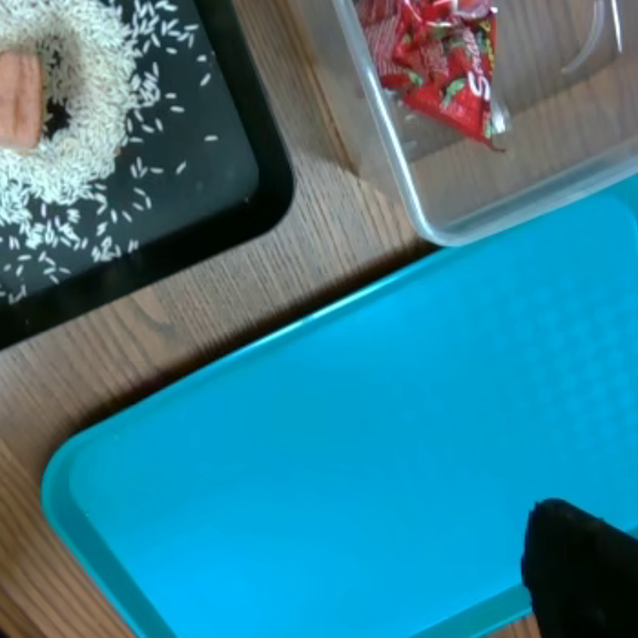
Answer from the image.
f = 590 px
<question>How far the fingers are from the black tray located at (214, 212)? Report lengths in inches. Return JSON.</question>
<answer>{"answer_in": 9.3}</answer>
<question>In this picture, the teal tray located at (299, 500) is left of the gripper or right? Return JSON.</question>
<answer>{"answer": "right"}</answer>
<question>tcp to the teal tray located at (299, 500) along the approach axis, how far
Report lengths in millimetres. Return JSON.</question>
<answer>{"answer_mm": 225}</answer>
